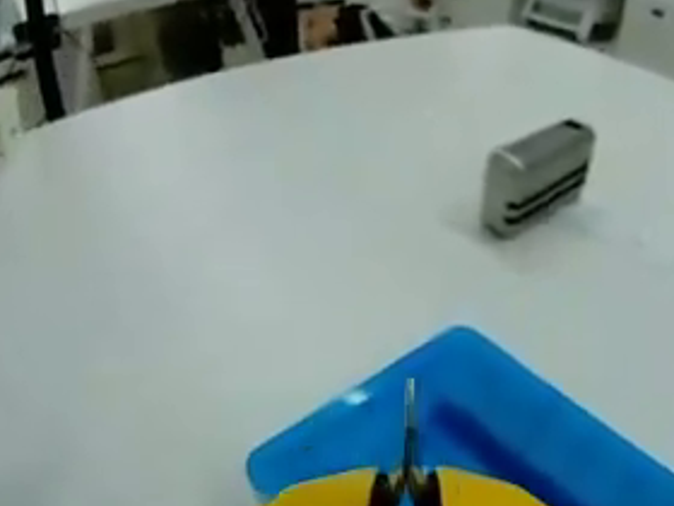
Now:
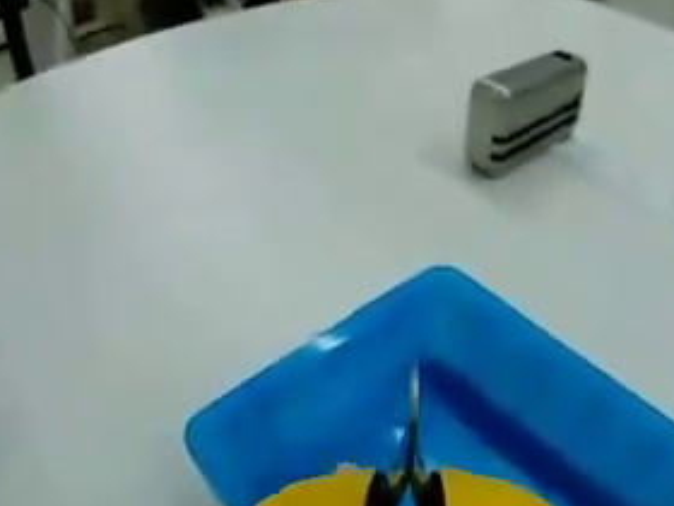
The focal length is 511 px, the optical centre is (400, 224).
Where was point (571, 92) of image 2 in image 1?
[580, 159]
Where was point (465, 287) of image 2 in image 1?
[481, 346]
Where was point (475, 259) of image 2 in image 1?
[489, 317]
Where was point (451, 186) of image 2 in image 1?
[467, 247]
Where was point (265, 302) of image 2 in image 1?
[301, 352]
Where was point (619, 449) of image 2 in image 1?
[608, 484]
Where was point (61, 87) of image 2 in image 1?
[92, 131]
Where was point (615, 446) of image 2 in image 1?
[604, 482]
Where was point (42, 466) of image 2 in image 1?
[96, 493]
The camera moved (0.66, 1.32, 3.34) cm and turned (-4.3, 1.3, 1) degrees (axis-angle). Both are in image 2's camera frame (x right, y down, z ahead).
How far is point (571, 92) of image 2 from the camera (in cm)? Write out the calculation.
In image 1: (580, 159)
Lens distortion: too large to triangulate
Depth ≈ 36.6 cm
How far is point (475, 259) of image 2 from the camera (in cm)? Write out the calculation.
In image 1: (489, 317)
Lens distortion: small
Corrected for the turn = (489, 317) rotated by (4.3, -1.3, -1) degrees = (477, 276)
Shift in y = 276 - 259 = 17 px
Pixels from centre = 276 - 224 = 52 px
Depth = (focal length * move down - pixels from centre * move ahead) / shift = (511 * 1.32 - 52 * 3.34) / 17 = (674.52 - 173.68) / 17 = 500.84 / 17 = 29.5 cm
